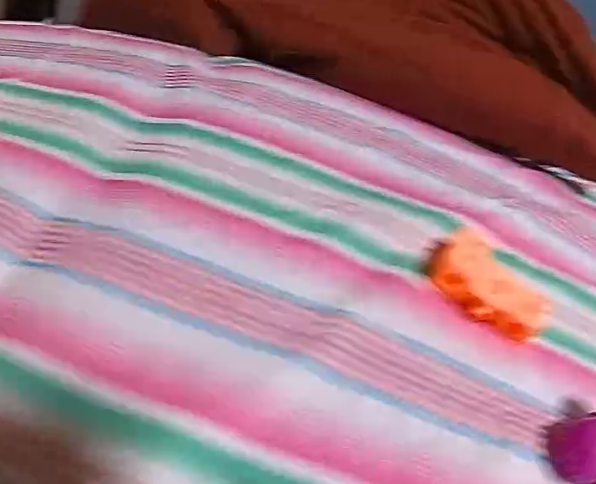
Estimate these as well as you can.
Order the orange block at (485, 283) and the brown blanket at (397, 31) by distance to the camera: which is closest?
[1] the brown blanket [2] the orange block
2
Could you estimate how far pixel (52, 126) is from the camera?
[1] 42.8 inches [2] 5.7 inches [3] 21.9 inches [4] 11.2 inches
4
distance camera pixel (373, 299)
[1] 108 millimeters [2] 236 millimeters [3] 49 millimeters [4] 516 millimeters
2
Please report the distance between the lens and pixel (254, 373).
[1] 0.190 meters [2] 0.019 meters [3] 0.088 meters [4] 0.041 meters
1
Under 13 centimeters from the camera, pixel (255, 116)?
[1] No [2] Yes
1
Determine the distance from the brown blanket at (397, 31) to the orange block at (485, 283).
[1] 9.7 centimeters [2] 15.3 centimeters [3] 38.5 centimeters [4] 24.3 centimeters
4
